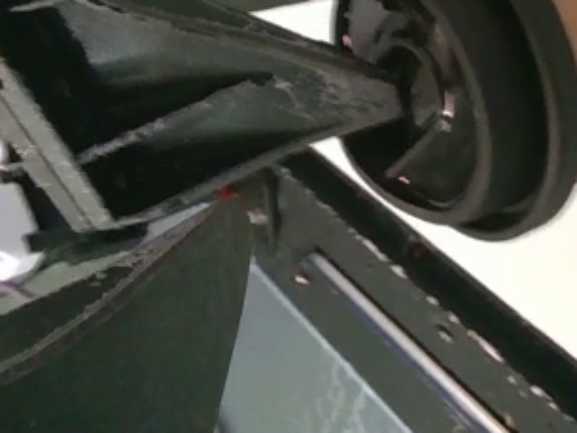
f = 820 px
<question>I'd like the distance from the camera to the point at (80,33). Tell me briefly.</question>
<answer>196 millimeters from the camera.</answer>
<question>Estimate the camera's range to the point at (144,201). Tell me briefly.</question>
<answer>Somewhere near 219 millimeters.</answer>
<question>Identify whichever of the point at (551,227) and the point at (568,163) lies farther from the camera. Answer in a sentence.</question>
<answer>The point at (551,227) is farther.</answer>
